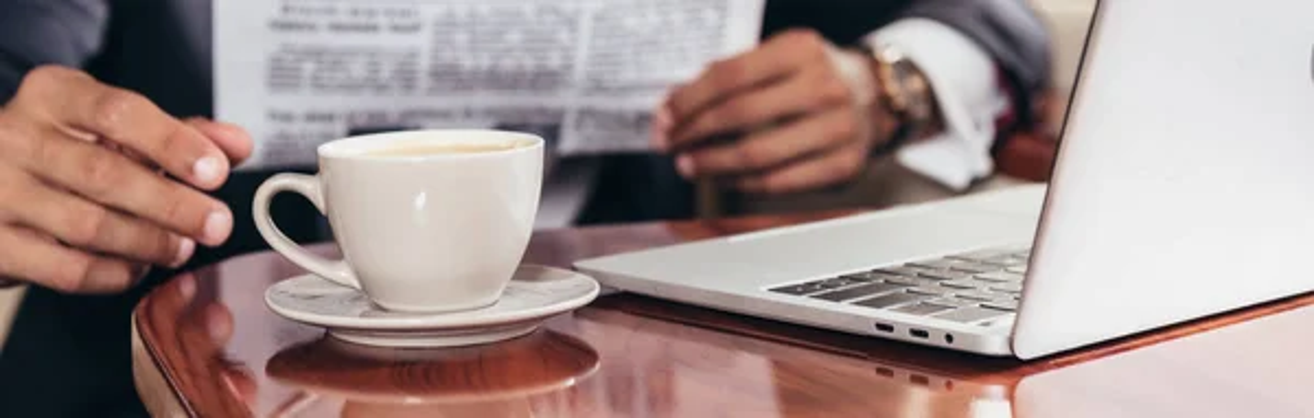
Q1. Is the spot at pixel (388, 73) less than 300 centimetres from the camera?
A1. Yes.

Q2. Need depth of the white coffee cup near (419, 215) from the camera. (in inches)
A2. Approx. 36.0 inches.

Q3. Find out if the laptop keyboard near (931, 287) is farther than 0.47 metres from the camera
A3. Yes.

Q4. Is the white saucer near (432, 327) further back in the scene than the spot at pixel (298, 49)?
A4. No.

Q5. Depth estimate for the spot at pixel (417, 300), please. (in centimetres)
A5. Approx. 94.1 centimetres.

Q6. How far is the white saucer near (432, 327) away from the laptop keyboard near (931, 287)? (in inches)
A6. Approx. 8.6 inches.

